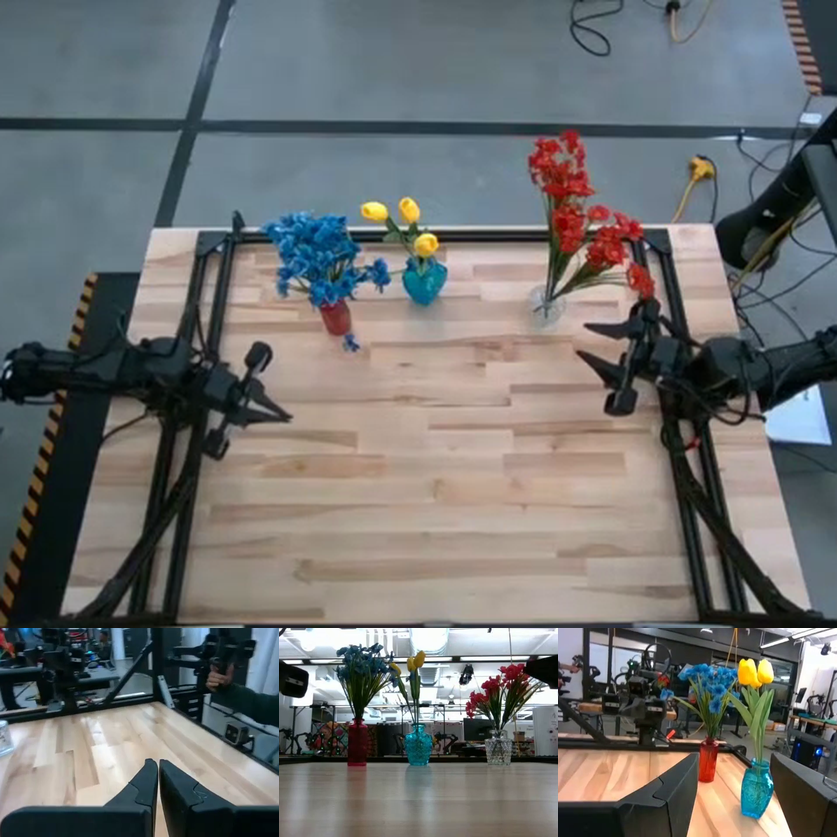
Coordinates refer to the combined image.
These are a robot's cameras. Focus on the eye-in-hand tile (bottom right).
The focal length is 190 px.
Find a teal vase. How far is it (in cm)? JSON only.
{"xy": [756, 789], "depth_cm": 39.2}
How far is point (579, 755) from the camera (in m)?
0.595
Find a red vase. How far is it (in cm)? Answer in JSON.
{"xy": [707, 758], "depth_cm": 53.9}
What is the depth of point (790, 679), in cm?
559.6
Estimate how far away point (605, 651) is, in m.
3.404
